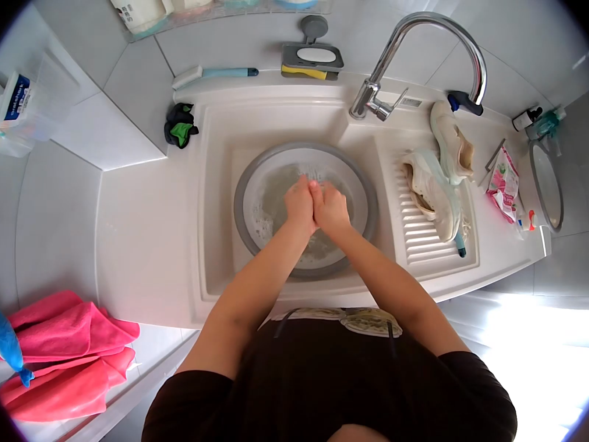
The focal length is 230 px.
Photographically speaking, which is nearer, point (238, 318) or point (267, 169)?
point (238, 318)

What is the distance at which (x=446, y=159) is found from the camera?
531 millimetres

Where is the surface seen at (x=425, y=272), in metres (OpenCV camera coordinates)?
(0.351, 0.137, 0.524)

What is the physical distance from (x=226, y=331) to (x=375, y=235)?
44.7 cm

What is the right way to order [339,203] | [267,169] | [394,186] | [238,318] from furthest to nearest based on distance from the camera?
1. [267,169]
2. [394,186]
3. [339,203]
4. [238,318]

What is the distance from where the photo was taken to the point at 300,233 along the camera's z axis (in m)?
0.415

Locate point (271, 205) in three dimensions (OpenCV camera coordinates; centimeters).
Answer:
(-6.5, -4.4, 64.0)

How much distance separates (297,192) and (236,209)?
210mm

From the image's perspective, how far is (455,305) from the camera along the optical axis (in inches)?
47.12

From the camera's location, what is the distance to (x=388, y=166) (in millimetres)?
566

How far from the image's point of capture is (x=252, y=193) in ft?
2.081

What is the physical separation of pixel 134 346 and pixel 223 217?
532 millimetres

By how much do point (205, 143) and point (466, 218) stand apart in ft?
2.485

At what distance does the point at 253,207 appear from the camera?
0.626 m

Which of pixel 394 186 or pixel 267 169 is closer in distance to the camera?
pixel 394 186

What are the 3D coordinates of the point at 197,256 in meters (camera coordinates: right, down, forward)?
(-0.208, 0.077, 0.453)

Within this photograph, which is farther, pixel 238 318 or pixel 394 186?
pixel 394 186

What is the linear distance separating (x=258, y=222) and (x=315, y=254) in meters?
0.184

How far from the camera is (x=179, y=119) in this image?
456mm

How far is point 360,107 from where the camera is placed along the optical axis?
1.690 ft

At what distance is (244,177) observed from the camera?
583mm

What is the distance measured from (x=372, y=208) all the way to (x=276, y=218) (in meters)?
0.269

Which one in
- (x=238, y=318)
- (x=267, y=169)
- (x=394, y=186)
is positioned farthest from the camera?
(x=267, y=169)
